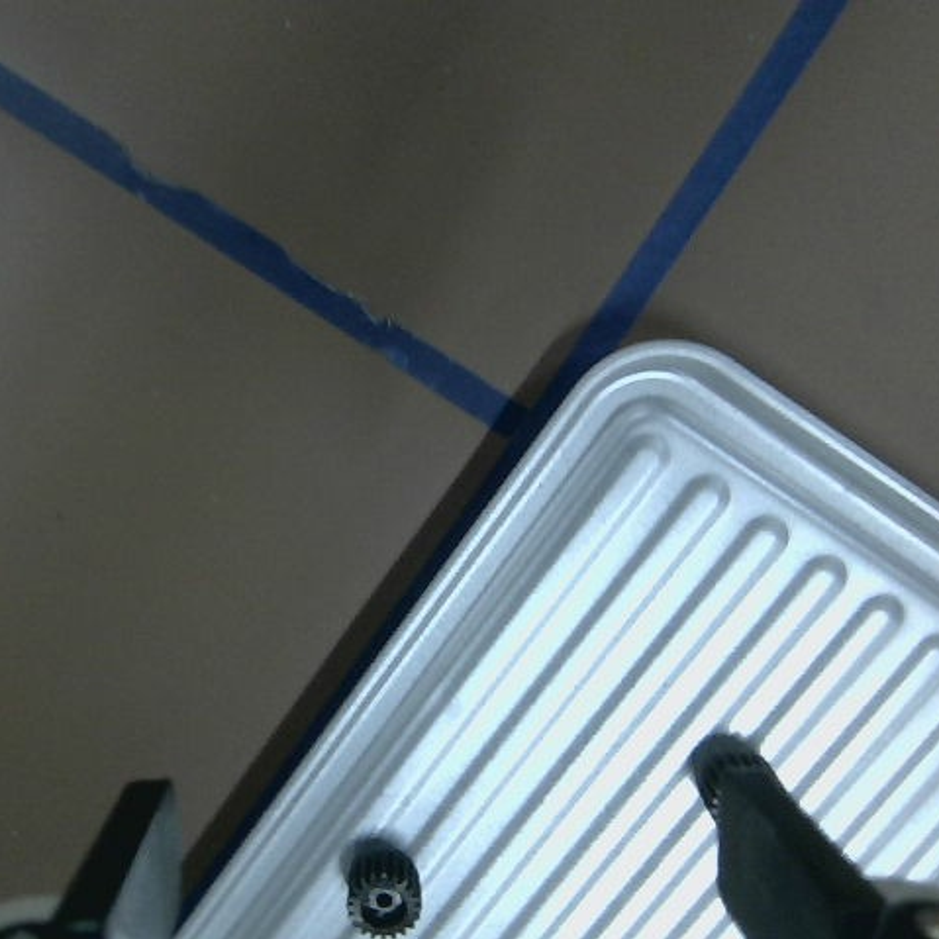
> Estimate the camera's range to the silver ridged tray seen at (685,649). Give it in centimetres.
25.7 cm
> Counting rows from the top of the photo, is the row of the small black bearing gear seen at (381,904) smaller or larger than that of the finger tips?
larger
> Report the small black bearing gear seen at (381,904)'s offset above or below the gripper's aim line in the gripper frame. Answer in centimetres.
down: 8.1 cm
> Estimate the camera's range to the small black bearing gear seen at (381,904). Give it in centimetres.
26.7 cm
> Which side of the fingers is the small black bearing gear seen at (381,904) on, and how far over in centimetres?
left: 1.0 cm
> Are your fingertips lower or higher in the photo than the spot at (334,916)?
higher
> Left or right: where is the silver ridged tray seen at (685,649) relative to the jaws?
right
